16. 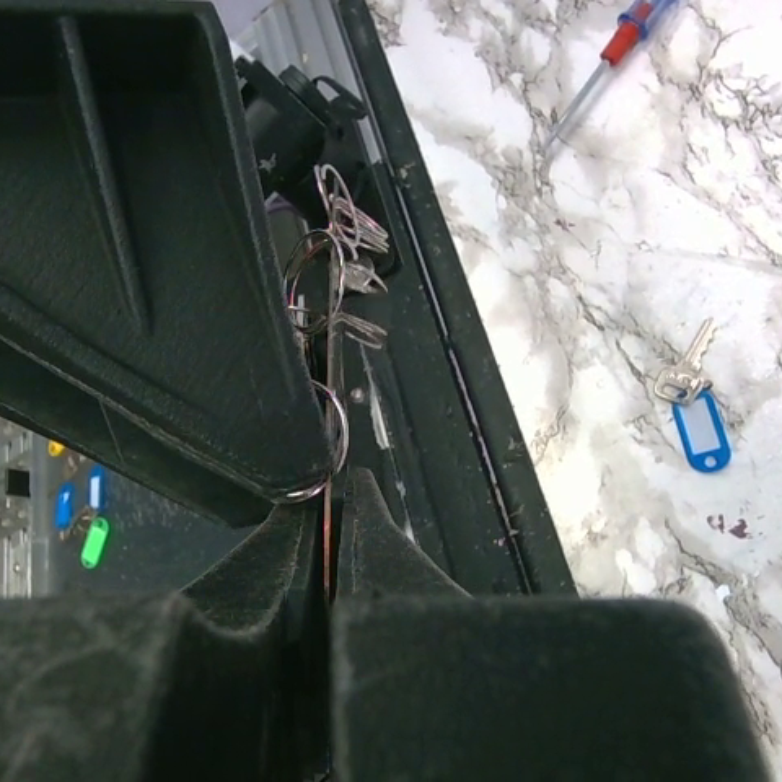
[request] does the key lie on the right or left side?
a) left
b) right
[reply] b)
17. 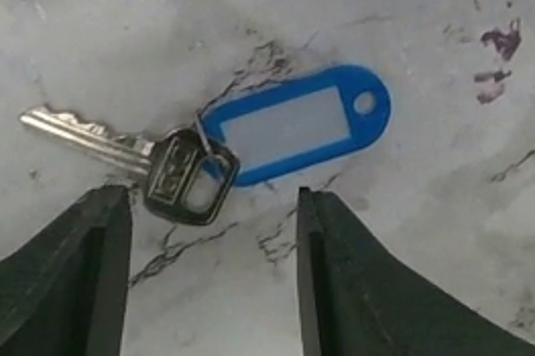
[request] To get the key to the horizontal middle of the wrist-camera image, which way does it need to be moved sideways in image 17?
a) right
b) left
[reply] a)
